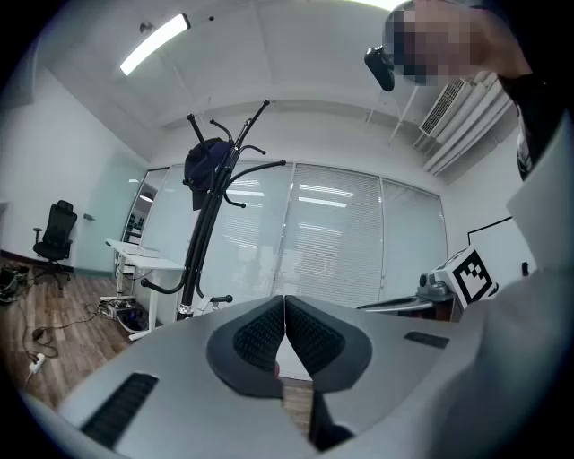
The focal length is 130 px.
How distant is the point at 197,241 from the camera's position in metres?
0.35

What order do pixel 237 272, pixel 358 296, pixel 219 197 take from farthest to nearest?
pixel 237 272
pixel 358 296
pixel 219 197

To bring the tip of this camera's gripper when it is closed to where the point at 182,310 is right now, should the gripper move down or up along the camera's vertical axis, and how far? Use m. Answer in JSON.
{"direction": "down", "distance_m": 0.174}

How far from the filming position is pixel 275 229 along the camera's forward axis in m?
1.38

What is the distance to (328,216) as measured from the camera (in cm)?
134.9

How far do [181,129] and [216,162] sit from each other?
3.27 m

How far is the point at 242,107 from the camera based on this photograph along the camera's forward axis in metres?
1.78

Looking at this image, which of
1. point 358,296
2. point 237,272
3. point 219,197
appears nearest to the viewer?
point 219,197

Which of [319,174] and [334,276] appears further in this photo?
[319,174]

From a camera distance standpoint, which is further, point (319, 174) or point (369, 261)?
point (319, 174)

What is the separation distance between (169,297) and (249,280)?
113.0 centimetres

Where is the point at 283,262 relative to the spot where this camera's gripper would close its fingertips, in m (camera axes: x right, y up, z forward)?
(-0.029, -0.270, 1.179)

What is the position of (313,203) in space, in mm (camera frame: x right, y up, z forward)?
(291, 276, 1404)

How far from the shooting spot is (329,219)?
4.402 feet

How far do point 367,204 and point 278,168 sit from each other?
110.4 cm

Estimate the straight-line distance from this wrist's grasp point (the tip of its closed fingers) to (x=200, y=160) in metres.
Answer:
0.49

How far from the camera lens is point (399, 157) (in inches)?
55.95

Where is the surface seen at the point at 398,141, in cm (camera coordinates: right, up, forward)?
(170.8, 133.6, 148.5)

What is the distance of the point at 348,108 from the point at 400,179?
1.49 meters

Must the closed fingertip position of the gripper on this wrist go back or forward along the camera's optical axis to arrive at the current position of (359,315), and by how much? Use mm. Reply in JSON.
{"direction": "back", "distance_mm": 42}

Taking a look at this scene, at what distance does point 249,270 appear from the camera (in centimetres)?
130.7

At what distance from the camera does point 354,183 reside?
140.8 centimetres

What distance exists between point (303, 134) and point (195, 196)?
179.7cm

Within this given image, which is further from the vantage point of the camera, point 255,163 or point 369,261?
point 255,163

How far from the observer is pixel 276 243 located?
1.34m

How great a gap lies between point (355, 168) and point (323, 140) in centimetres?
57.7

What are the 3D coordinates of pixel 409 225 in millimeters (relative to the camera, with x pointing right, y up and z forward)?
(1392, 40, 1219)
